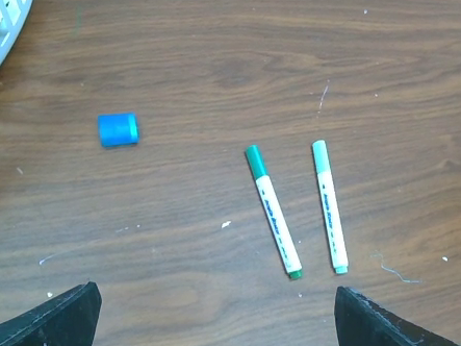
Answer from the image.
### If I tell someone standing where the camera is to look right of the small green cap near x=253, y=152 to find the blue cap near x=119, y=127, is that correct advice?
No.

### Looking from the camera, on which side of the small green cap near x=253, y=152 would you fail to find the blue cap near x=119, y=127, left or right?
Right.

